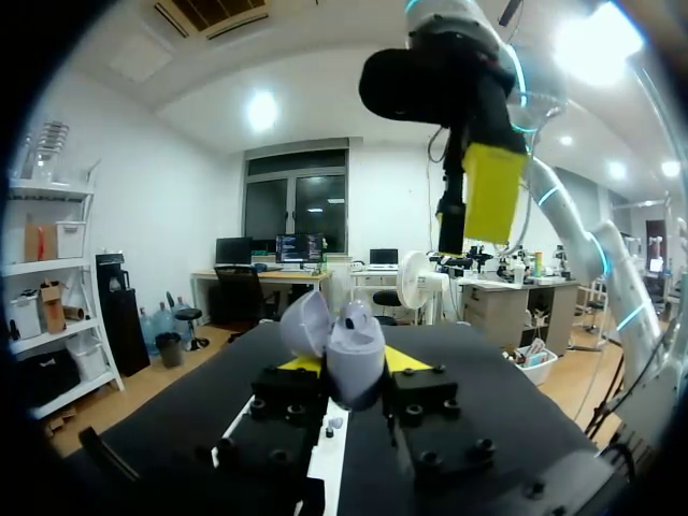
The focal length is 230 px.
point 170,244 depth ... 190.8 centimeters
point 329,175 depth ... 301.2 centimeters
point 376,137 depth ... 275.2 centimeters
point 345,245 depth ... 303.8 centimeters
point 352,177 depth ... 290.4 centimeters
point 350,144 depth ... 287.7 centimeters
